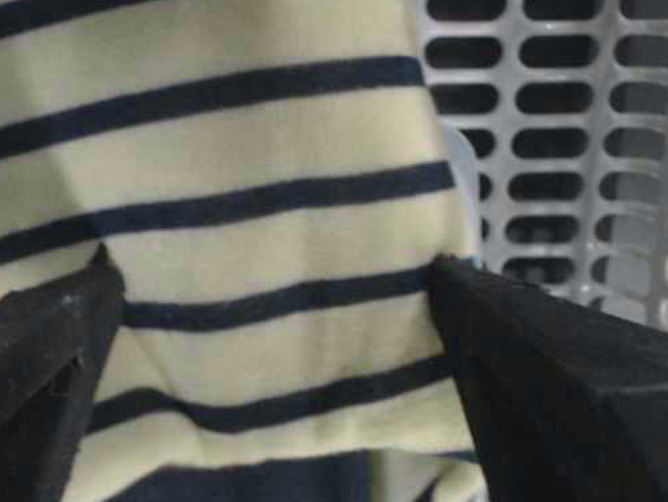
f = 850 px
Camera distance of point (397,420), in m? 0.156 metres
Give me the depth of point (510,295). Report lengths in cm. 13.6 centimetres
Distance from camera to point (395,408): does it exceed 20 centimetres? nope
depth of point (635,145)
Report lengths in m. 0.282 metres
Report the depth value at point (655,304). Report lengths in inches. 11.0 inches
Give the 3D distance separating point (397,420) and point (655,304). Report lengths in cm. 15.4 centimetres
